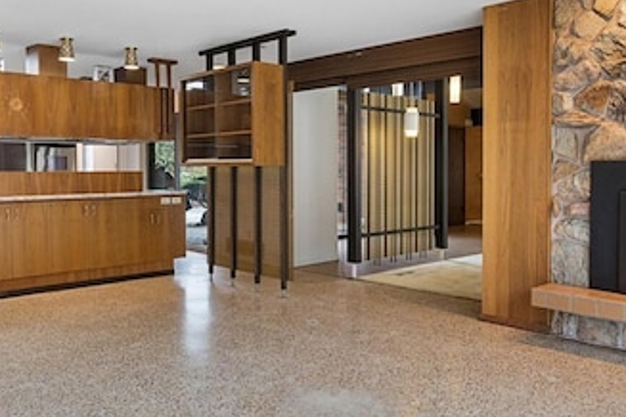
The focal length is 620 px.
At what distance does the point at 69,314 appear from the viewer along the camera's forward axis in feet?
16.8

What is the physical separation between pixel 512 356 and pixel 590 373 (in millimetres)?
481

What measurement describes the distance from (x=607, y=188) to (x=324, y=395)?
247 centimetres

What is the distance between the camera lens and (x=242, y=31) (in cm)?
592

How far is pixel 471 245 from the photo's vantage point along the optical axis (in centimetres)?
1007

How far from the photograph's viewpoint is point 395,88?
28.5ft

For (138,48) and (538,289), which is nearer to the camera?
(538,289)

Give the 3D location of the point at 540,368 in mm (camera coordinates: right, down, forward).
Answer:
(1377, 972, 3811)

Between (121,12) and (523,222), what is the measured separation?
361 centimetres

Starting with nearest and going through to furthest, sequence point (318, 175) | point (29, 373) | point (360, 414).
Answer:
point (360, 414) → point (29, 373) → point (318, 175)

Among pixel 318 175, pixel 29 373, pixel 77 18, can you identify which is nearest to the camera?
pixel 29 373

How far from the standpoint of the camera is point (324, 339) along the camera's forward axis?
4.42 meters

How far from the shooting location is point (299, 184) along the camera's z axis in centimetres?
764

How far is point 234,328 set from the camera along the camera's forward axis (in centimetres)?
472

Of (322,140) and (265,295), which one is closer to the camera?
(265,295)

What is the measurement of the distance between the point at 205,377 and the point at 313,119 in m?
4.77

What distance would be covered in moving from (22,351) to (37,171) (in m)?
3.26

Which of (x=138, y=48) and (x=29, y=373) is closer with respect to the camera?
(x=29, y=373)

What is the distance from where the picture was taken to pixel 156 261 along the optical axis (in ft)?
22.9

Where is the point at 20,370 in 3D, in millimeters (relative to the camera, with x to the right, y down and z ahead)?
(-1763, 974, 3681)

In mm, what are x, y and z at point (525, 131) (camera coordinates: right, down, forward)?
(1577, -574, 4703)

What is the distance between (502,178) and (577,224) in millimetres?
649

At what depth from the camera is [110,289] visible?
6219 millimetres
